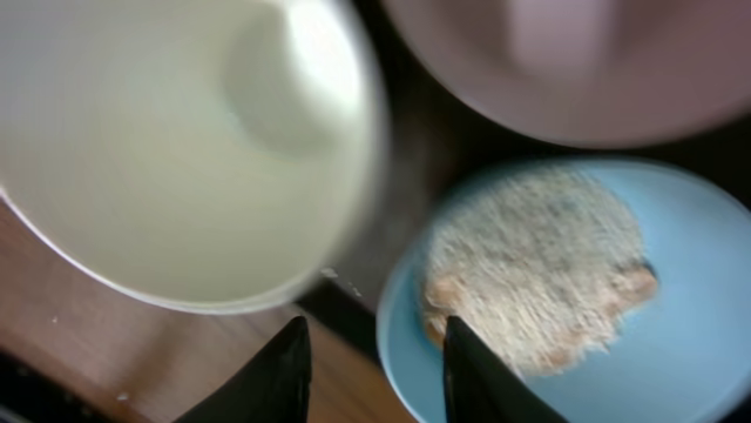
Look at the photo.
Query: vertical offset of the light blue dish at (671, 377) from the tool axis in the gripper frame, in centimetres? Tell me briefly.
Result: Go 5.0 cm down.
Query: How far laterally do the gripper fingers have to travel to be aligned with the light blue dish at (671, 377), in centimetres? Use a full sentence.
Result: Centering the tool tip on the light blue dish at (671, 377) calls for a sideways translation of 11.8 cm to the right.
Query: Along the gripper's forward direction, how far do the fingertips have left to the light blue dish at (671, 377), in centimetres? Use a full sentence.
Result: To be level with the light blue dish at (671, 377), the gripper must still advance 3.7 cm.
